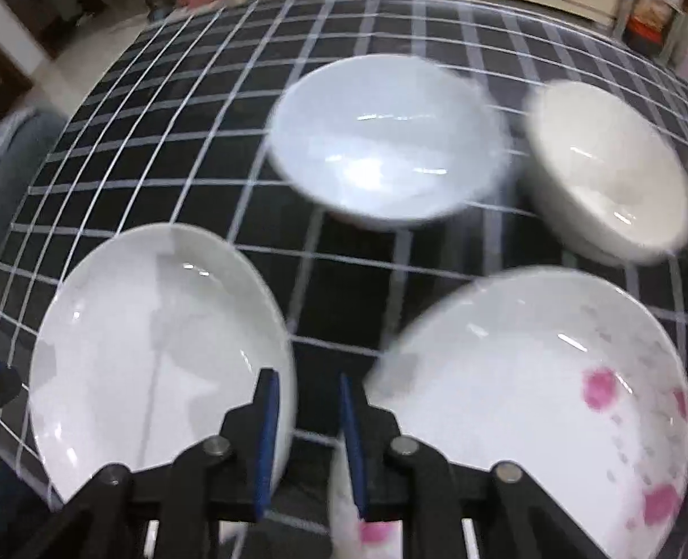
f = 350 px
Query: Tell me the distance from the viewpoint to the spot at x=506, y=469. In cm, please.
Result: 6.4 cm
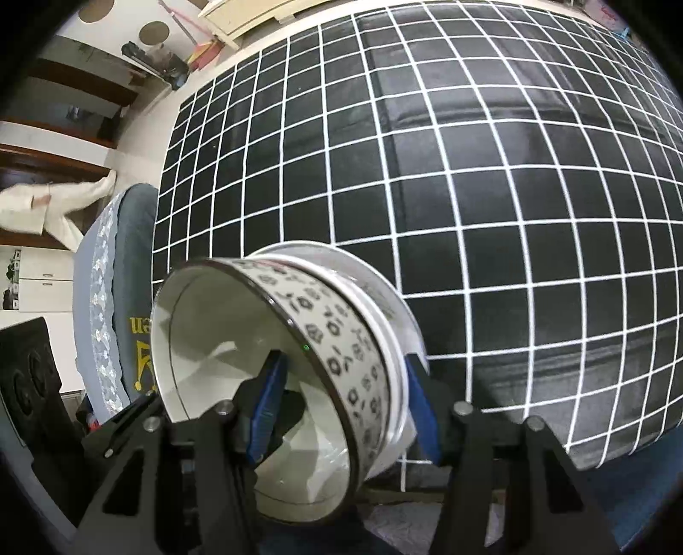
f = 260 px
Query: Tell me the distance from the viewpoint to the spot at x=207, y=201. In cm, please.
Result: 25.6 cm
